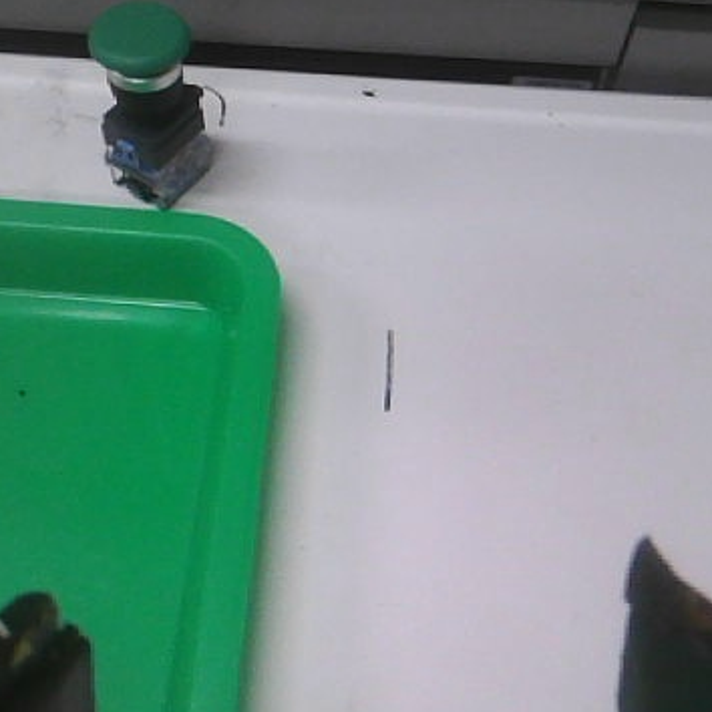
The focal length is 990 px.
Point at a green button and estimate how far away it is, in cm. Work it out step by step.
Pixel: (137, 37)
Endpoints: (89, 39), (190, 39)
Size in pixels = 190 - 89 = 101 px
Actual size: about 3.7 cm
Depth = focal length * actual size / size in pixels = 990 * 3.7 / 101 = 36.3 cm
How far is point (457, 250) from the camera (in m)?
0.417
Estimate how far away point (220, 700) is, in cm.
28.3
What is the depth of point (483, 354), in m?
0.387
